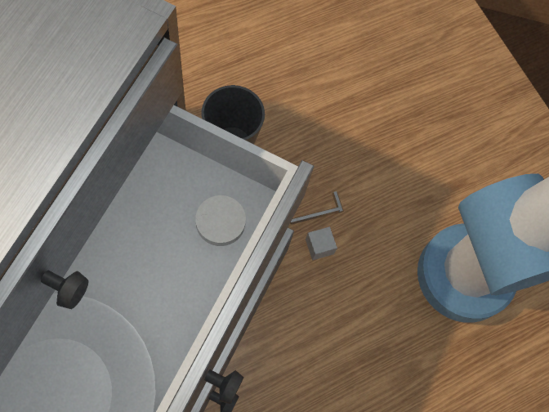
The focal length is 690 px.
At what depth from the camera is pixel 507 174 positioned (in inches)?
36.07

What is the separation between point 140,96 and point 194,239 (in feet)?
0.58

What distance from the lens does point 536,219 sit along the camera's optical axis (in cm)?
63.9

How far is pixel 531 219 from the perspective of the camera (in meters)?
0.64

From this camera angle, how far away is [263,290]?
755 millimetres

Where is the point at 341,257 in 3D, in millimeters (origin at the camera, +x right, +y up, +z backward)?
(84, -63, -860)

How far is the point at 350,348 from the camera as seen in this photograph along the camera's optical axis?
82.2 centimetres

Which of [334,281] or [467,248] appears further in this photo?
[334,281]

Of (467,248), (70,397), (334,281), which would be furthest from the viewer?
(334,281)

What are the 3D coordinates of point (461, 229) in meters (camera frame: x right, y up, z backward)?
(0.229, -0.029, -0.847)

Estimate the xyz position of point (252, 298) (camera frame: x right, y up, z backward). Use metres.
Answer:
(-0.023, -0.099, -0.744)

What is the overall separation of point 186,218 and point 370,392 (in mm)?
321

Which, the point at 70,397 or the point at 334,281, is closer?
the point at 70,397

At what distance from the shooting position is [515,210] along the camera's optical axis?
665mm

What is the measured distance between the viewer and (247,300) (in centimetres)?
60.5

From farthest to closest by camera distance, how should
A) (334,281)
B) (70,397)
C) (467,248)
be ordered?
(334,281), (467,248), (70,397)

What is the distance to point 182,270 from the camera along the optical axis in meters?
0.64

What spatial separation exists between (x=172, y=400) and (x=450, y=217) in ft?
1.61

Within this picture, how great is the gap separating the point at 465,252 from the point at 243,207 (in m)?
0.26

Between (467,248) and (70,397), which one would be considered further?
(467,248)

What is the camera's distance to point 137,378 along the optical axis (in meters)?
0.59

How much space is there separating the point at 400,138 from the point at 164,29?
0.47 metres

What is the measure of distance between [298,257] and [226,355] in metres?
0.18
